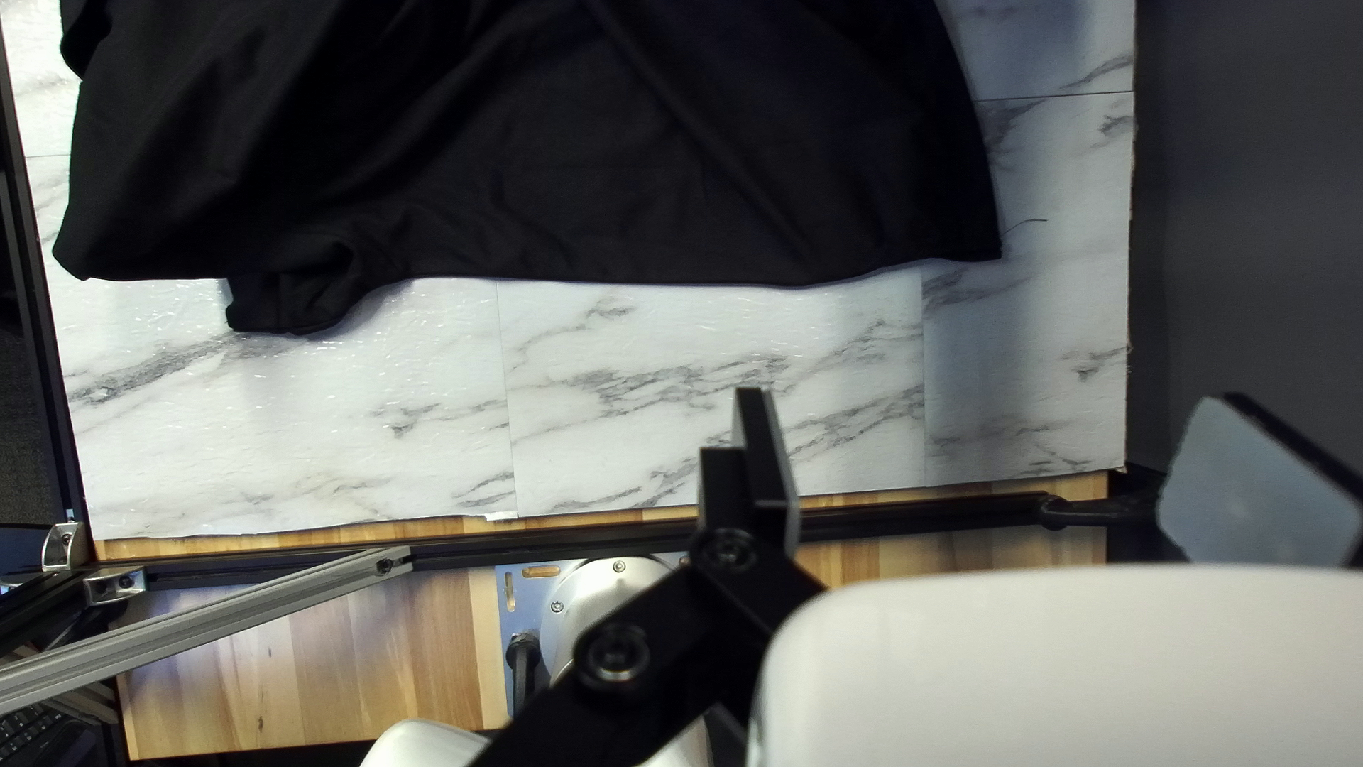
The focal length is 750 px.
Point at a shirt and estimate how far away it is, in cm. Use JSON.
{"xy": [568, 155], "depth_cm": 52.1}
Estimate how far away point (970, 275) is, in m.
0.548
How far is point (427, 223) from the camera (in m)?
0.524
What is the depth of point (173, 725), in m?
0.581
